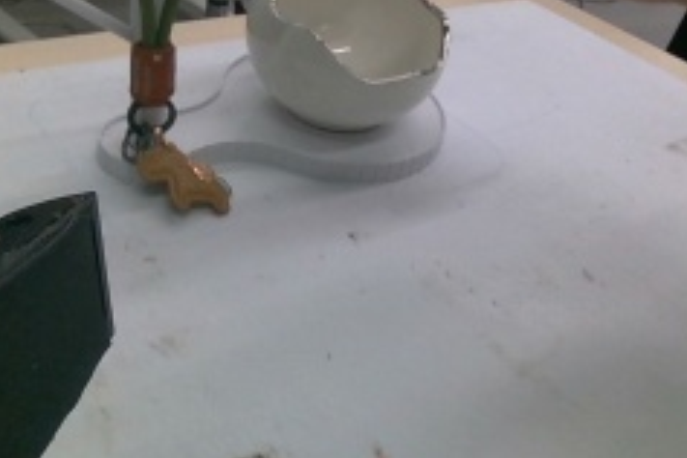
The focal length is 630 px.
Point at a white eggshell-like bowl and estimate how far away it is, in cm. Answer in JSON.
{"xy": [346, 27], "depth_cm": 46.4}
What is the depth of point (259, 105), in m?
0.443
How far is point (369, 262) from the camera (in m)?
0.357
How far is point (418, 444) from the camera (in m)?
0.271
